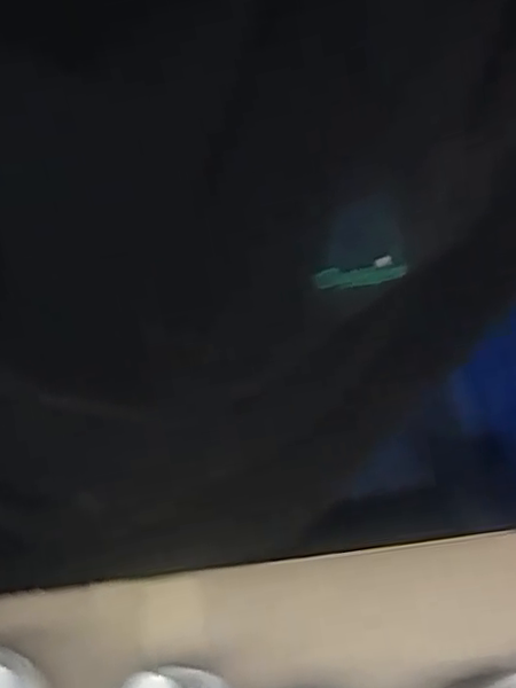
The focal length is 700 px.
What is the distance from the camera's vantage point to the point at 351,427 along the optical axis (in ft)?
1.043

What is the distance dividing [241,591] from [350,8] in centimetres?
27.7

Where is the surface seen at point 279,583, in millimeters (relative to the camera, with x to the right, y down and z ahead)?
(11, 128, 357)

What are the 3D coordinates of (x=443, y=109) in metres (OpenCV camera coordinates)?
(0.048, -0.059, 0.193)

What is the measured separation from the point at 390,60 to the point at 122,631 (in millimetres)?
288

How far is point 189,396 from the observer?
29.1 centimetres

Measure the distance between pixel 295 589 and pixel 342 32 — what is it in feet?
0.881

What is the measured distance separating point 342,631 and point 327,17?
281 millimetres

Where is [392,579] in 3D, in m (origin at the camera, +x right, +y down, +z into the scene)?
(0.071, 0.126, 0.357)

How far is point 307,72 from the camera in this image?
18.5 cm

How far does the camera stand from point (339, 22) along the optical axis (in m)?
0.175

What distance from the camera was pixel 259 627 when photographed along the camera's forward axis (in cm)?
34.6

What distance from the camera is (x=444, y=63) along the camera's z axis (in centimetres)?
18.4

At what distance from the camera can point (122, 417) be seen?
0.305 m

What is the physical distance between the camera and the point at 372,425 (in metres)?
0.321

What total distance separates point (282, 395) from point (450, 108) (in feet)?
0.434

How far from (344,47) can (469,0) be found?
30 millimetres

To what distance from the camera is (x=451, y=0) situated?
0.175 m
